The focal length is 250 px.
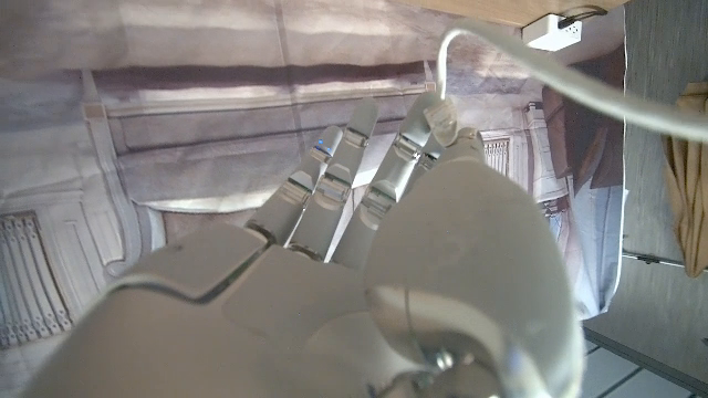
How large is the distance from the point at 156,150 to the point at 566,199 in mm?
1073

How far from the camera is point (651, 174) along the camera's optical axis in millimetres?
1369

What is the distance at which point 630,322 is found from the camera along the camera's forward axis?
1.531 meters

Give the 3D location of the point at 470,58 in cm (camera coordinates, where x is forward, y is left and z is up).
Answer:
(61.0, -27.9, 34.3)

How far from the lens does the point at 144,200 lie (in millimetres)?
409

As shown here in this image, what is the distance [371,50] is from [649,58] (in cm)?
181.3

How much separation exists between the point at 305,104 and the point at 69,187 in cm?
38.8

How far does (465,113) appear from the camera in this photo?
590 mm

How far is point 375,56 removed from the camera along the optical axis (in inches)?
20.59

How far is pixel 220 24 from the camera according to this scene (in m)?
0.424

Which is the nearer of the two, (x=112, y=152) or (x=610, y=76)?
(x=112, y=152)

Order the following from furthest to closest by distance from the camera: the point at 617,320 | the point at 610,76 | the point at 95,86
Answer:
the point at 617,320 > the point at 610,76 > the point at 95,86

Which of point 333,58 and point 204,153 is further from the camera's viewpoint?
point 333,58

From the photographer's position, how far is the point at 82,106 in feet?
1.229

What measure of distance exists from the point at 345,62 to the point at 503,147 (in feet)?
1.467

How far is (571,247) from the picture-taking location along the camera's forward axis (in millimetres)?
816

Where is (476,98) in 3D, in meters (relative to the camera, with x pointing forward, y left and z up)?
(0.605, -0.290, 0.247)

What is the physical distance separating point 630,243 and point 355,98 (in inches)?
77.47

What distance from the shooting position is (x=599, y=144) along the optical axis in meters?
0.818

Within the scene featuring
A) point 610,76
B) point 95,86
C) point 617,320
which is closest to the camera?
point 95,86

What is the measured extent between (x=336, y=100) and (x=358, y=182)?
0.523ft

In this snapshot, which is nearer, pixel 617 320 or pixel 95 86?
pixel 95 86

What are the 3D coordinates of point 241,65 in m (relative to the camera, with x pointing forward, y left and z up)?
(0.440, 0.208, 0.234)
